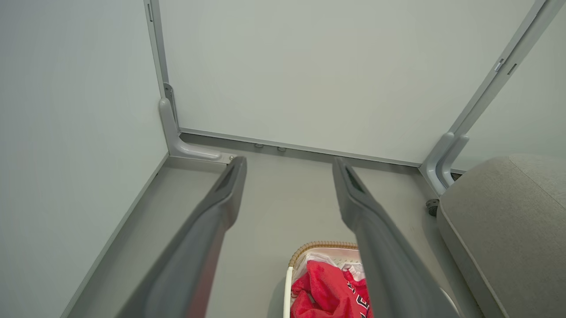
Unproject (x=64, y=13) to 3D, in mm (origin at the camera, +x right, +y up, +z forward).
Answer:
(-279, 177, 255)

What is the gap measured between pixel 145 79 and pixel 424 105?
0.783 m

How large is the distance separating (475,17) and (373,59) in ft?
0.877

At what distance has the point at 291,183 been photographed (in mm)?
739

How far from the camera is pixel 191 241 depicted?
0.064m

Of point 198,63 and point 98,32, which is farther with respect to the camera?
point 198,63

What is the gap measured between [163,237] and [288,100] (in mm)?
509

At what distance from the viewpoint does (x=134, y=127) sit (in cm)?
45.3

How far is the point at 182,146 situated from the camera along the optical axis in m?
0.632

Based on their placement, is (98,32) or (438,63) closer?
(98,32)

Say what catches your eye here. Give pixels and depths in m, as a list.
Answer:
- jerseys (329, 293): 0.334 m

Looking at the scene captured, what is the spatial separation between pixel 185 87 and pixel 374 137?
64.1cm

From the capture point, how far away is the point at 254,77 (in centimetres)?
62.9

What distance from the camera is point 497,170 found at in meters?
0.497

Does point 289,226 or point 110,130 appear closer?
point 110,130

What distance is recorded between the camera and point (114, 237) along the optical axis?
436 mm

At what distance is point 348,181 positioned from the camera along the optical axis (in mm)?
89

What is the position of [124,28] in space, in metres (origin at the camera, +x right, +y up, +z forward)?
(-0.282, 0.220, 0.370)
